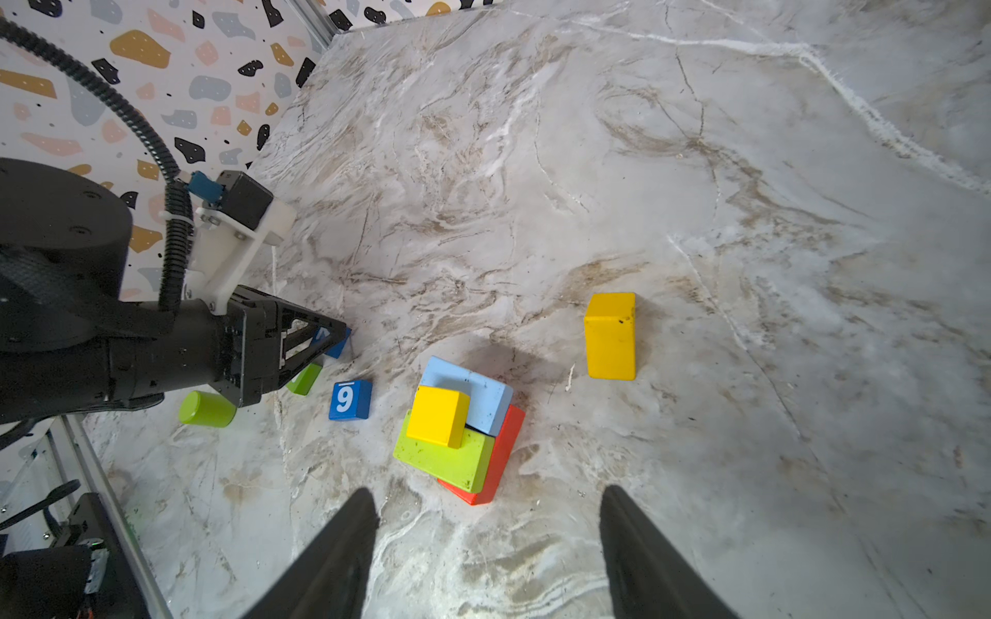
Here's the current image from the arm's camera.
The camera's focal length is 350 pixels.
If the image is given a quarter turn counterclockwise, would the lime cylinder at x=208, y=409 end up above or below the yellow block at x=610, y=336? below
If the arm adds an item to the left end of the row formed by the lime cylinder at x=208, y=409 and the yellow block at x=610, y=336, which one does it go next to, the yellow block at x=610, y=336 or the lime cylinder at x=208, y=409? the lime cylinder
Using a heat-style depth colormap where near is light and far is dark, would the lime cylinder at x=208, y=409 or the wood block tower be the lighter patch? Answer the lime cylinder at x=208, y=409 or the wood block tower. the wood block tower
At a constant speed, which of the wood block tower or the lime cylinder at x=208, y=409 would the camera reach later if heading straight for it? the lime cylinder
